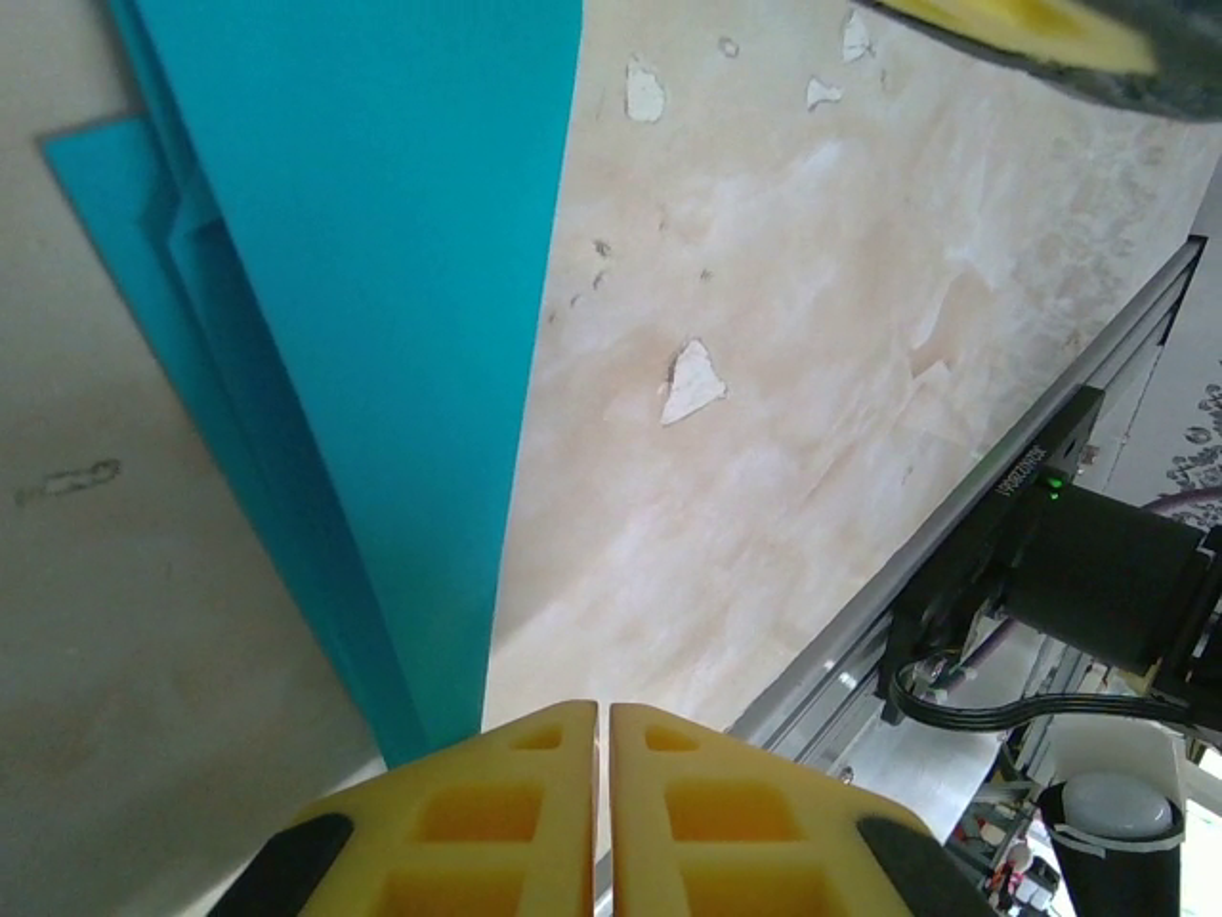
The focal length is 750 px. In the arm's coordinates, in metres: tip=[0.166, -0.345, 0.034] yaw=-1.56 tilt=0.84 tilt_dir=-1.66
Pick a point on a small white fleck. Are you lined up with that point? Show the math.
Small white fleck: at (642, 86)
Spot straight below the gripper: (499, 660)
Gap right in the picture ≈ 0.026 m
Gap up in the picture ≈ 0.071 m
Picture right, in the arm's axes = (cos(yaw), sin(yaw)) = (cos(-1.56), sin(-1.56)) = (0.011, -1.000)
Picture up, in the arm's axes = (-sin(yaw), cos(yaw)) = (1.000, 0.011)
Move = gap right × picture right + gap up × picture up = 0.026 × (0.011, -1.000) + 0.071 × (1.000, 0.011) = (0.071, -0.025) m
Target = tip + move = (0.166, -0.345) + (0.071, -0.025) = (0.237, -0.370) m
Distance to move = √(0.071² + (-0.025)²) = 0.075 m
Lined up (within 0.02 m)? 0.075 ≥ 0.02, so no
